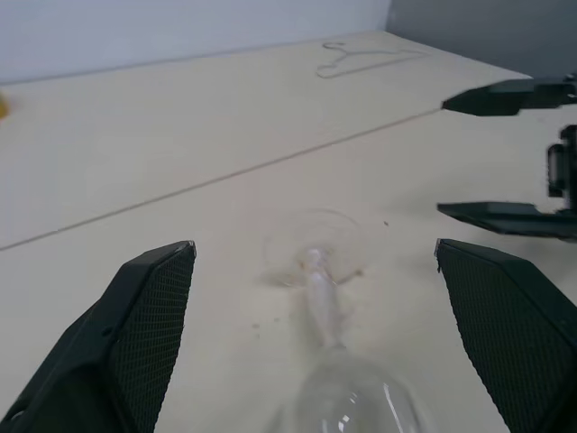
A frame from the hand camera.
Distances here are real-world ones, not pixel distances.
(1) Calculate the distance from the spot at (x=503, y=297) to the spot at (x=158, y=196). Reply in plain English.
Solution: ~12.3 inches
(2) I need to know: is the spot at (x=379, y=269) over 21 inches from the camera?
Solution: Nope.
(3) Would you say the spot at (x=440, y=262) or the spot at (x=168, y=350) is farther from the camera? Reply in plain English.
Solution: The spot at (x=440, y=262) is the farther one.
(4) Which is at a greater distance from the camera, the spot at (x=158, y=196) or the spot at (x=498, y=401)? Reply in plain English.
Solution: It's the spot at (x=158, y=196).
(5) Which one is closer to the lens, the spot at (x=503, y=297) or the spot at (x=450, y=295), in this image? Reply in plain English.
Solution: The spot at (x=503, y=297) is in front.
